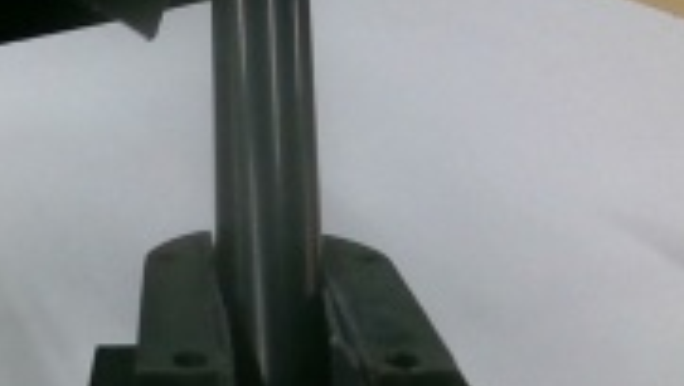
Along the camera's viewing axis, the point at (466, 32) is 49.2 centimetres out.
Comparing the point at (648, 380) with the point at (466, 5), the object at greater depth is the point at (466, 5).
The image puts the point at (432, 62) at a depth of 45.5 centimetres.
Taking depth into account, the point at (209, 206) and the point at (432, 62) are 17.3 centimetres apart.
The point at (364, 104) appears at a camera distance of 41.5 centimetres.
